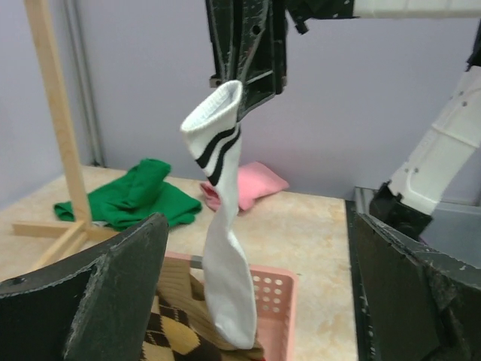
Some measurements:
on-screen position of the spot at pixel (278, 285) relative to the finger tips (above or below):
below
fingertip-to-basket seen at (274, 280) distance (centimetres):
29.6
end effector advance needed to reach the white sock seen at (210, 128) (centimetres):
9.0
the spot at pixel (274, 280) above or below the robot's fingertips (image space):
below
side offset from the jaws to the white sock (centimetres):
3.3 left
